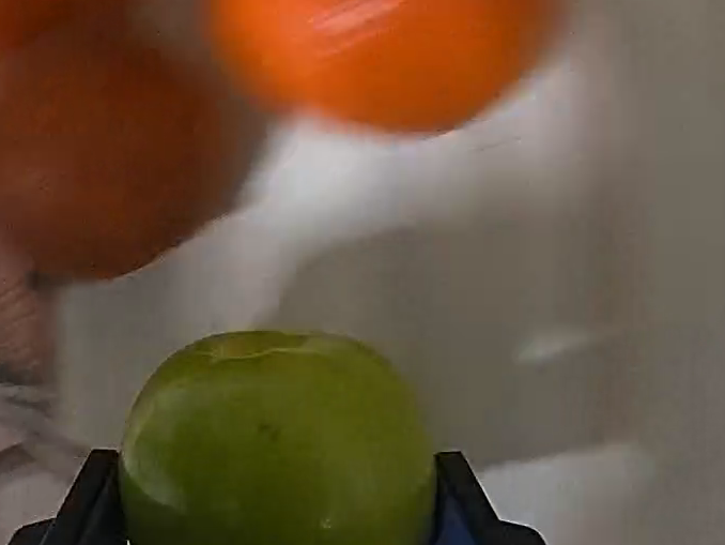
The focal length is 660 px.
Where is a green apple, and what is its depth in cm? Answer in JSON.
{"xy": [276, 465], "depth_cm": 9.2}
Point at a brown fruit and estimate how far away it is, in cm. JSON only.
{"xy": [97, 146], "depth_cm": 11.8}
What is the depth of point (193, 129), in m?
0.127
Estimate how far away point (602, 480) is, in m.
0.130
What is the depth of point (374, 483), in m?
0.094
